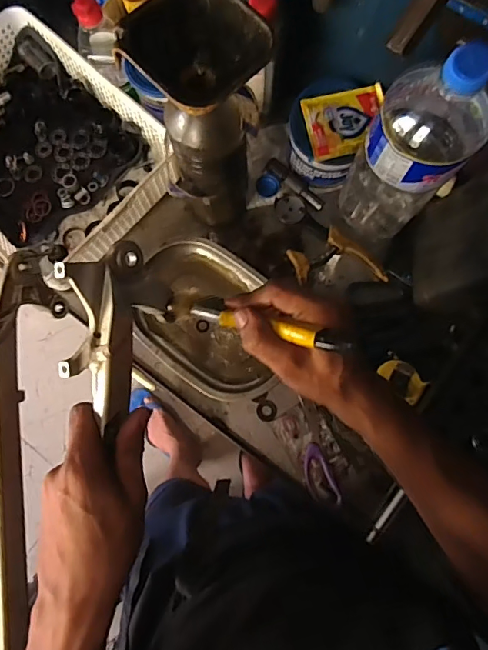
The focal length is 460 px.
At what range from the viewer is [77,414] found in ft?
1.172

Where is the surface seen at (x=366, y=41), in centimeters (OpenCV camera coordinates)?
(13.3, -31.0, 47.9)

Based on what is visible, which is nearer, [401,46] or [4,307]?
[401,46]

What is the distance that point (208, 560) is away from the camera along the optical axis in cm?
50.0

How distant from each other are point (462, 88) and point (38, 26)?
1.827 feet

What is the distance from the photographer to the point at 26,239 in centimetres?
58.4

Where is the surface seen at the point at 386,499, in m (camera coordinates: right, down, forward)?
(0.156, 0.189, 0.551)

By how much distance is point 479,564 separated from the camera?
1.306ft

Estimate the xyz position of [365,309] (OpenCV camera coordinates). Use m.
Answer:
(0.147, -0.023, 0.577)

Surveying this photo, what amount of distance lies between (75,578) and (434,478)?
10.72 inches

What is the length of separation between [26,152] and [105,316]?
394 mm

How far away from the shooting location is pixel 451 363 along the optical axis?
542 mm

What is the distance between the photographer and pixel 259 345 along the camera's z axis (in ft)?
1.193

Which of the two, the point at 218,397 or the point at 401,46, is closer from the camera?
the point at 401,46

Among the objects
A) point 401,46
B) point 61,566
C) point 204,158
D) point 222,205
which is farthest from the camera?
point 222,205

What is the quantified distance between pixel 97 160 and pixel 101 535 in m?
0.479

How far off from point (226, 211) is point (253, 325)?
0.229 m

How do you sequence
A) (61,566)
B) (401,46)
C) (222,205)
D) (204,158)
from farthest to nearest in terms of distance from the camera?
(222,205) → (204,158) → (61,566) → (401,46)

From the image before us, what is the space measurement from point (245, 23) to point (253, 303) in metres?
0.211

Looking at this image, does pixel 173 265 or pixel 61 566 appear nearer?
pixel 61 566

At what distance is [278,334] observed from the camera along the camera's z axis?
0.368 meters

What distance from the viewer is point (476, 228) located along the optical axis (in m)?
0.471

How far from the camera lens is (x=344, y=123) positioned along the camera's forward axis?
52.0cm
